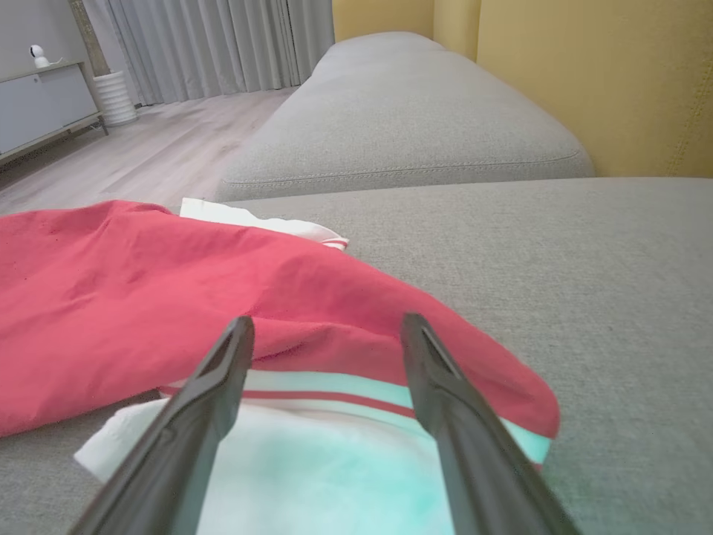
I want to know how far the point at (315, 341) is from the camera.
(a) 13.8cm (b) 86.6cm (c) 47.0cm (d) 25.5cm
a
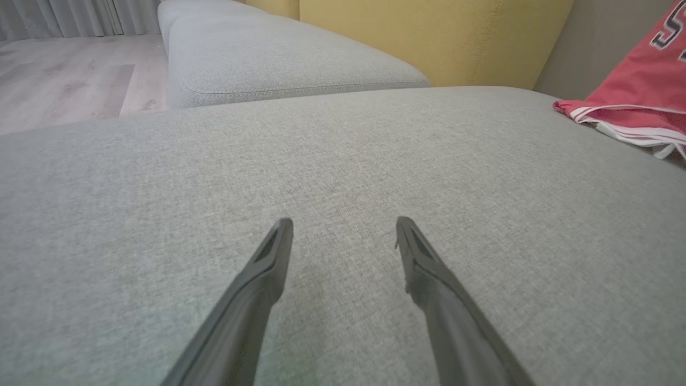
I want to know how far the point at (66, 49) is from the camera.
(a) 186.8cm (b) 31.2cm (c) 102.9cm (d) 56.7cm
a
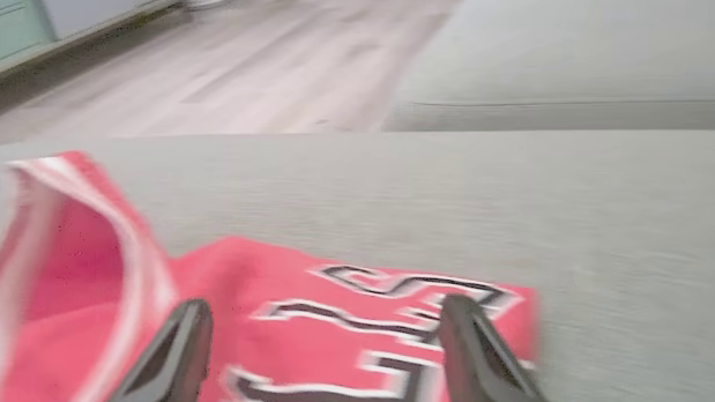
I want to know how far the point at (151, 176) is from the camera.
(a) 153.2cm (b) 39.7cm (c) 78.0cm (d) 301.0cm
b
